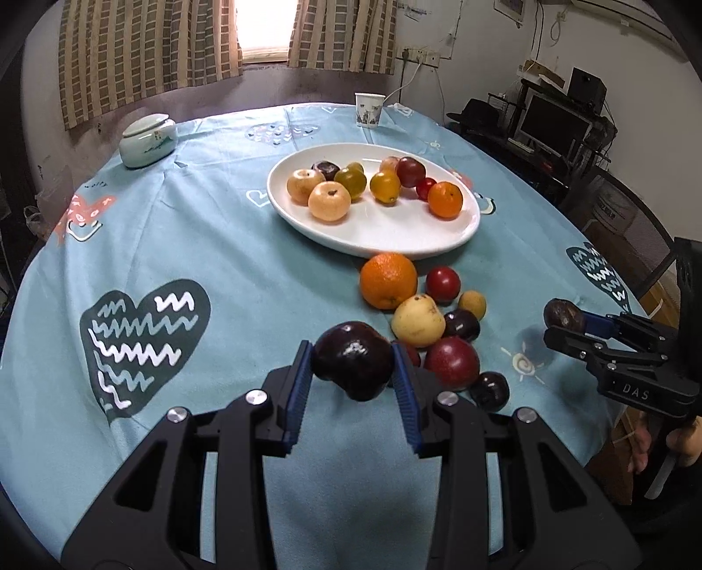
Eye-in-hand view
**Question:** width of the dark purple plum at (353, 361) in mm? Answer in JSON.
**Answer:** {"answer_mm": 35}

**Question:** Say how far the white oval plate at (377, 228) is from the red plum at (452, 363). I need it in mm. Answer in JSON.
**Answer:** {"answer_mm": 170}

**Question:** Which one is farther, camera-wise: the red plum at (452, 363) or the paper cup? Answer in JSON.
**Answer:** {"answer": "paper cup"}

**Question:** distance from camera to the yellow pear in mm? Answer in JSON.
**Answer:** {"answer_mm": 178}

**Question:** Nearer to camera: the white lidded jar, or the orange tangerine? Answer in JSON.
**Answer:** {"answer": "orange tangerine"}

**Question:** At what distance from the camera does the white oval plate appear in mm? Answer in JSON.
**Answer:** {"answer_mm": 285}

